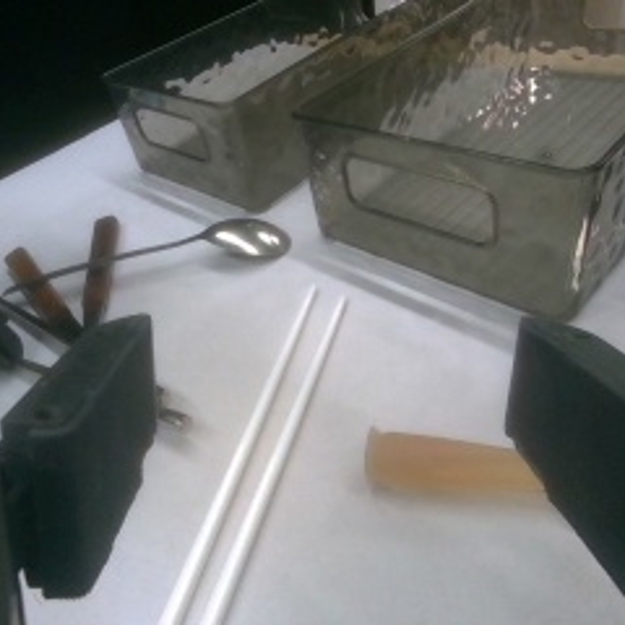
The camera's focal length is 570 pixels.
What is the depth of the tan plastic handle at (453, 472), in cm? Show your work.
Actual span ≈ 1.7 cm
Opposite edges: (452, 490), (457, 441)
Apparent span = √((457 - 452)² + (490 - 441)²) = 49 px
Distance from the camera = focal length · actual span / apparent span = 570 · 1.7 / 49 = 19.8 cm
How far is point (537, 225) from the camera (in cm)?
22.3
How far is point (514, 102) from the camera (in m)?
0.407
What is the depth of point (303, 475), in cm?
22.1
